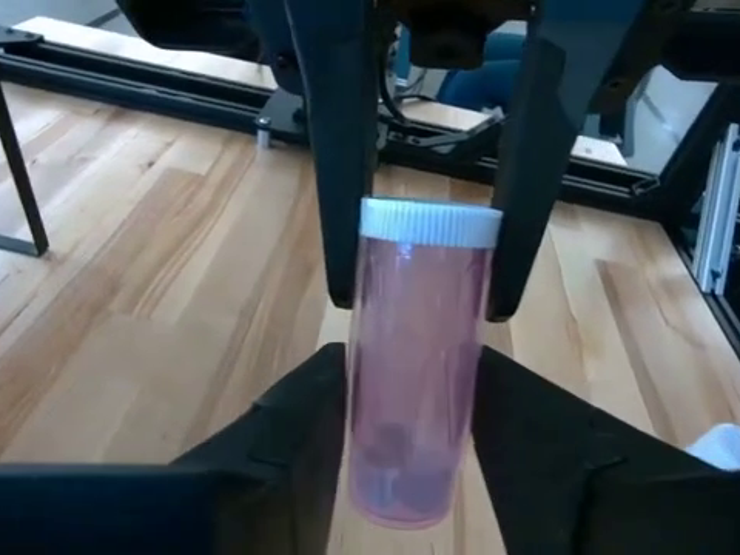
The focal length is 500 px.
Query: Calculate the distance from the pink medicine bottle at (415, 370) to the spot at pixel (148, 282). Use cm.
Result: It's about 29 cm.
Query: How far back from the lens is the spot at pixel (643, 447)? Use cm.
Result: That's 6 cm.
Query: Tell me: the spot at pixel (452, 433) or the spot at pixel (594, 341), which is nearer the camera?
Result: That's the spot at pixel (452, 433).
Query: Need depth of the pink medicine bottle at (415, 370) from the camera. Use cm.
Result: I'd say 9 cm.
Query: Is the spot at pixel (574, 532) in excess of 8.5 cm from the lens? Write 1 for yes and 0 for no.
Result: 0
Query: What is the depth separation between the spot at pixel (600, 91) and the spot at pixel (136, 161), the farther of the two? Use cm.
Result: The spot at pixel (136, 161) sits 34 cm further back.
